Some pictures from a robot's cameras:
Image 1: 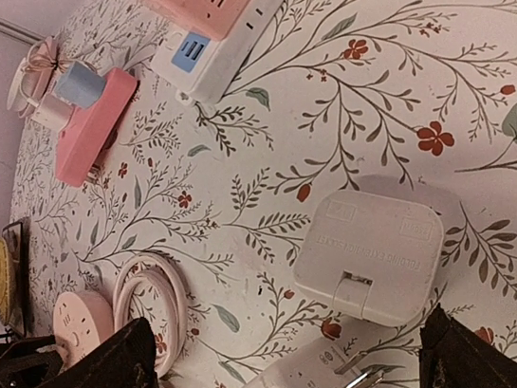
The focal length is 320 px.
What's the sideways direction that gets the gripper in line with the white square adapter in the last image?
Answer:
Right.
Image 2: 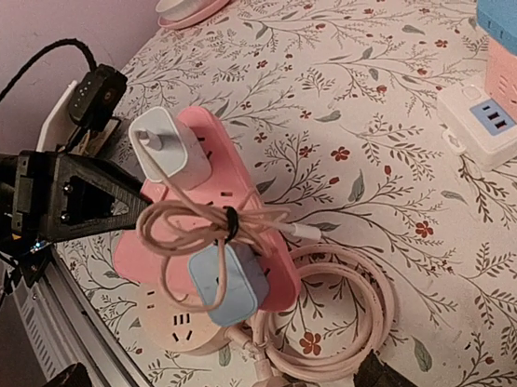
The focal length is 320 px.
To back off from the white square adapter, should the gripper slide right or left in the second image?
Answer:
Right.
